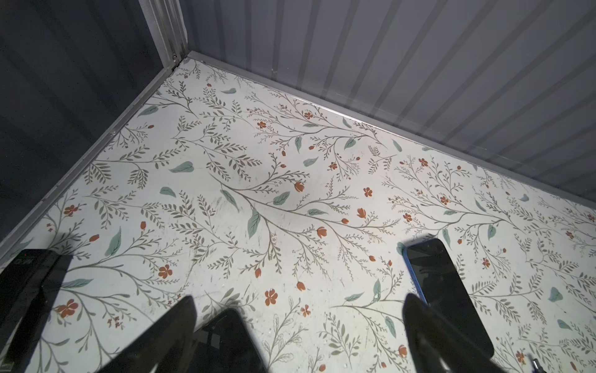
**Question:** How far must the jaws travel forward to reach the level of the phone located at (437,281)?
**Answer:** 5.6 inches

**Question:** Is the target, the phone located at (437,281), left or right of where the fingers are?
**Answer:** right

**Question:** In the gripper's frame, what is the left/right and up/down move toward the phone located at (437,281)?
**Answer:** 7.8 inches to the right, then 6.1 inches down

